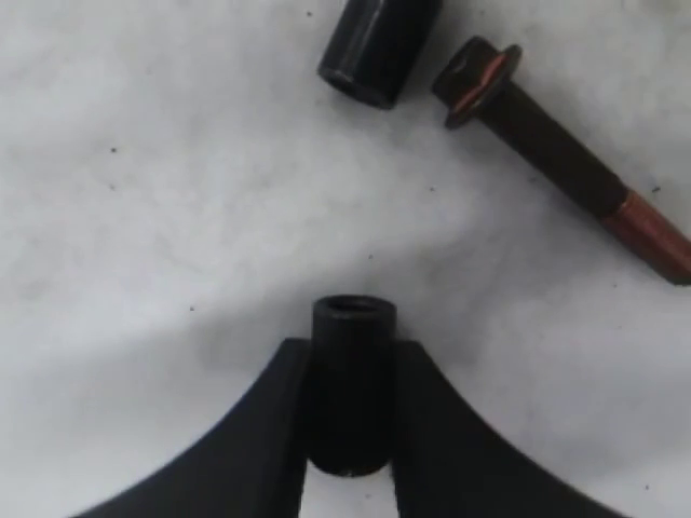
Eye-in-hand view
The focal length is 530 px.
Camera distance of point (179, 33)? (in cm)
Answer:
11.9
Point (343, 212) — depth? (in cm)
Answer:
12.6
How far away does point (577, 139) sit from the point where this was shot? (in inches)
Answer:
4.9
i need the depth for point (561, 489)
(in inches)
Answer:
2.6
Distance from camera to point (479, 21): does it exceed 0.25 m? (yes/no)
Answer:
No.
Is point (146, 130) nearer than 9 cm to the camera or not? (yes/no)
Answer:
No.
